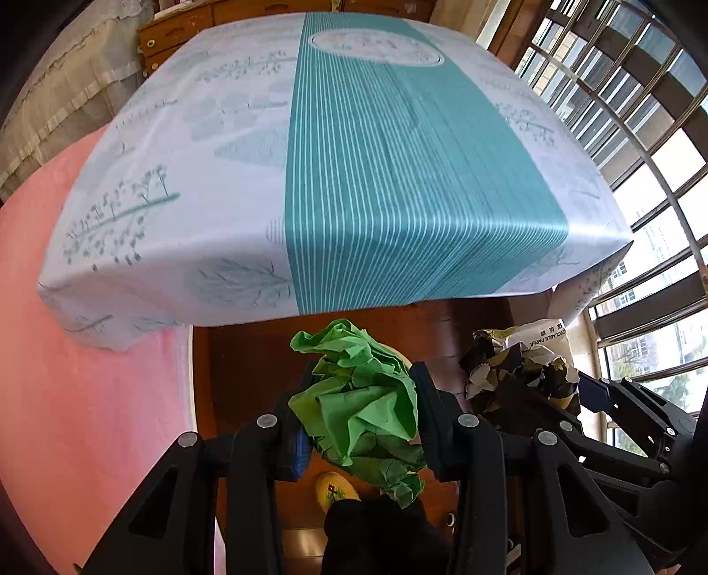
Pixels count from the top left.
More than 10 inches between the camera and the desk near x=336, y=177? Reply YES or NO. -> NO
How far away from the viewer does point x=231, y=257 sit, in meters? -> Approximately 0.147 meters.
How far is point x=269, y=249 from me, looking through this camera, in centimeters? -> Around 14.9 centimeters.
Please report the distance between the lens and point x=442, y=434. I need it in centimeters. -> Depth: 6.9 centimeters.
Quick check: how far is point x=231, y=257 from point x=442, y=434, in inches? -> I'd say 5.7 inches.
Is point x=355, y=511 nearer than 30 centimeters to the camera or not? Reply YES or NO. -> NO
